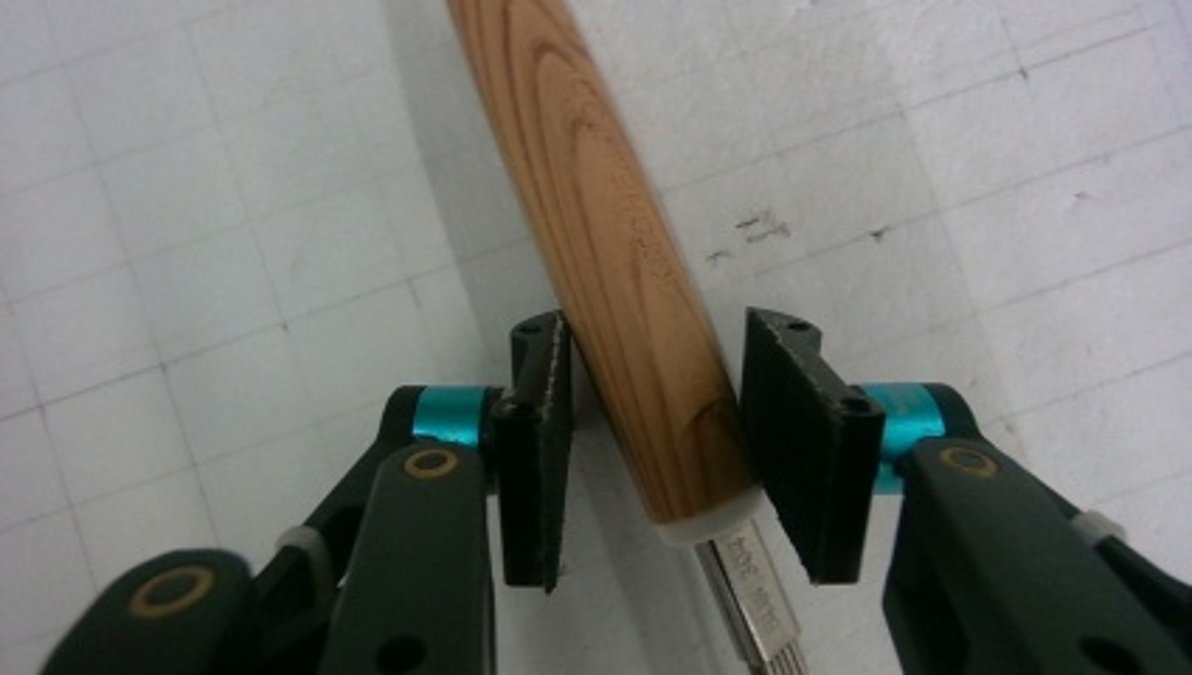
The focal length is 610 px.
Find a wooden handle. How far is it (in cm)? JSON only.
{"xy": [622, 285], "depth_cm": 9.0}
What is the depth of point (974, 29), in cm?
11.2
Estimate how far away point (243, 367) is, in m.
0.11
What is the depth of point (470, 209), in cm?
11.2
